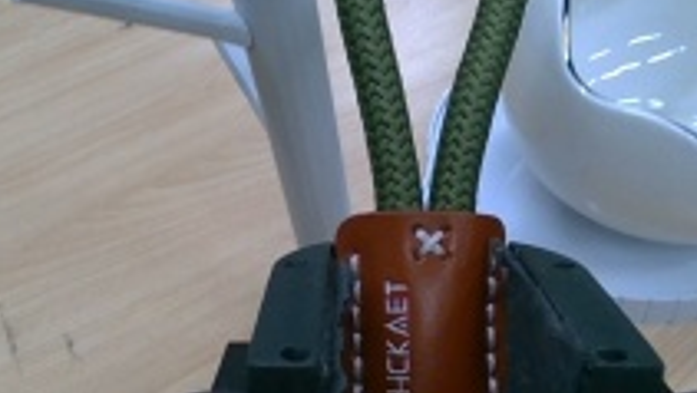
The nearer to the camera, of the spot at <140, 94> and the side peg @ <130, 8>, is the side peg @ <130, 8>.
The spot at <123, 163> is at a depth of 0.355 metres.
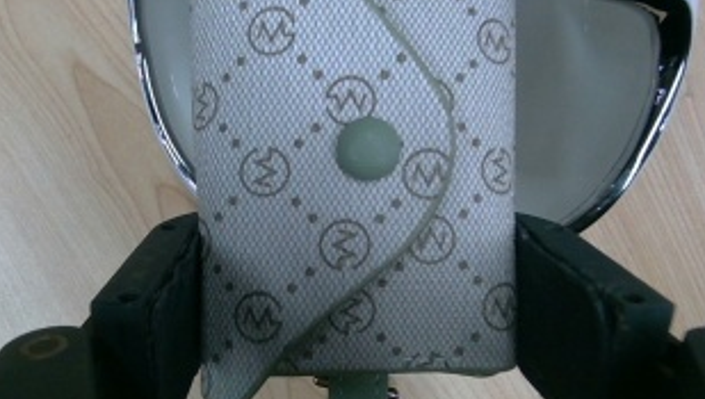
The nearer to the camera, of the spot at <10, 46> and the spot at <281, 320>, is the spot at <281, 320>.
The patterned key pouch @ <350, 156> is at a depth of 0.075 metres.
